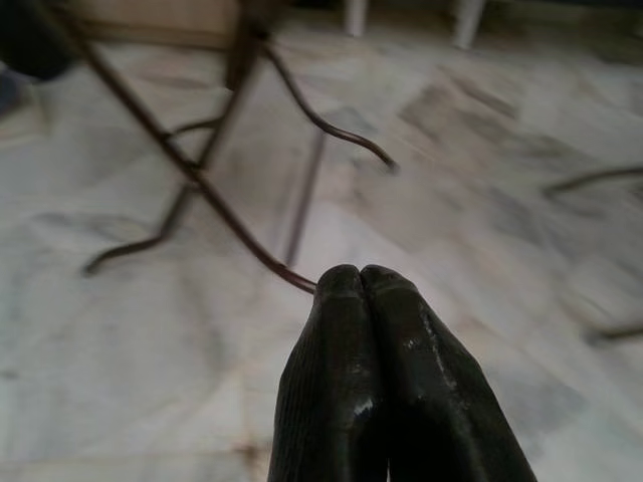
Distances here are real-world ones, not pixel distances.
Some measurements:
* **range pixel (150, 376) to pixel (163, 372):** 1.0 in.
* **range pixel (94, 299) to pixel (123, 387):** 7.8 in.
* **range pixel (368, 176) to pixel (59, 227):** 29.7 in.
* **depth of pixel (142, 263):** 35.1 in.
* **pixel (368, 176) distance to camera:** 42.4 in.
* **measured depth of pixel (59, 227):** 37.0 in.
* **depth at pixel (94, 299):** 33.5 in.
